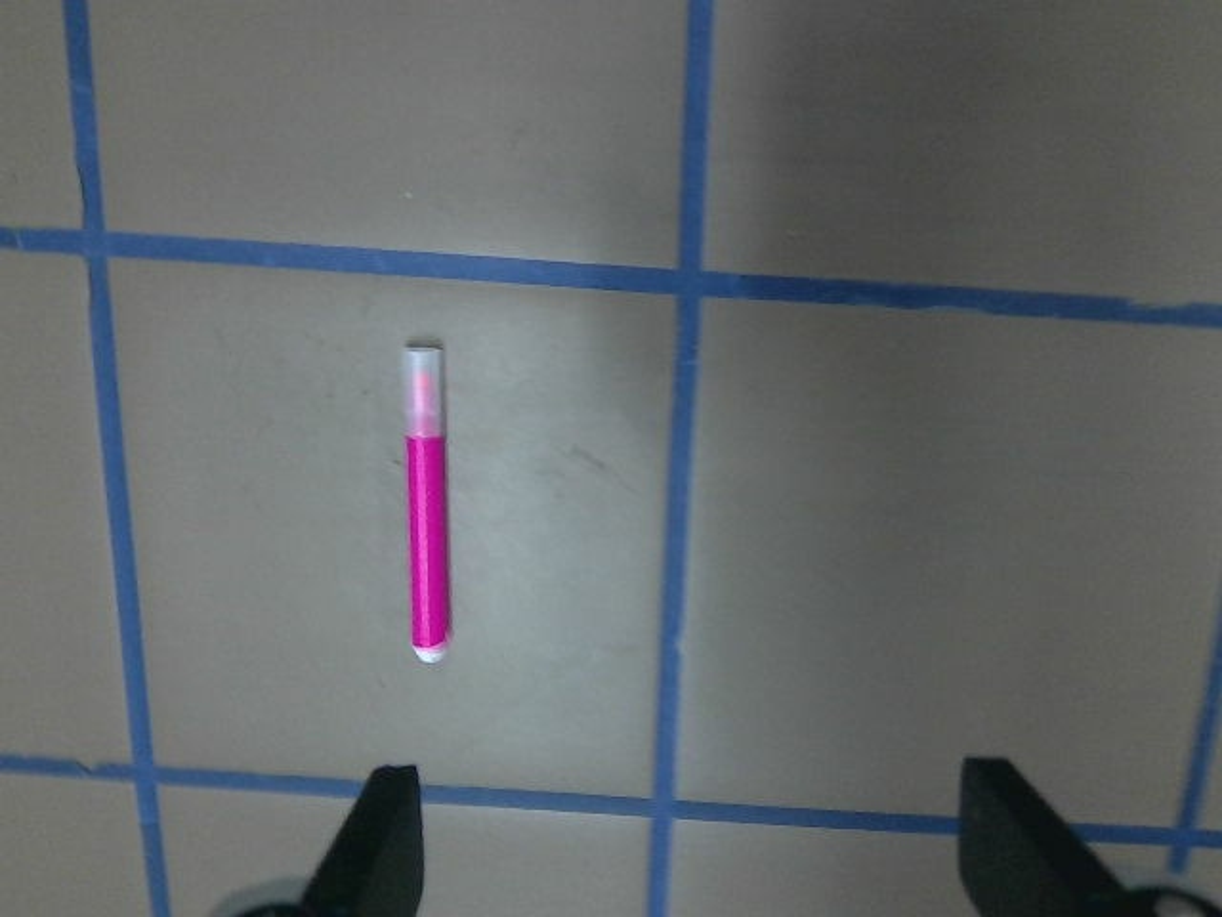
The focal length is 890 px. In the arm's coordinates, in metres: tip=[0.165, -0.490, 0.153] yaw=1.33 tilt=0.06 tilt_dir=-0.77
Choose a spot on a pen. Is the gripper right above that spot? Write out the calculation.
Pen: at (422, 362)
Where the gripper would land: (664, 508)
Offset right in the picture ≈ -0.099 m
Offset up in the picture ≈ 0.065 m
Picture right, in the arm's axes = (cos(yaw), sin(yaw)) = (cos(1.33), sin(1.33)) = (0.238, 0.971)
Picture up, in the arm's axes = (-sin(yaw), cos(yaw)) = (-0.971, 0.238)
Move = offset right * picture right + offset up * picture up = -0.099 * (0.238, 0.971) + 0.065 * (-0.971, 0.238) = (-0.087, -0.081) m
Goal = tip + move = (0.165, -0.490) + (-0.087, -0.081) = (0.078, -0.571) m
Distance to move = sqrt((-0.087)^2 + (-0.081)^2) = 0.119 m
Lined up (within 0.02 m)? 0.119 >= 0.02, so no
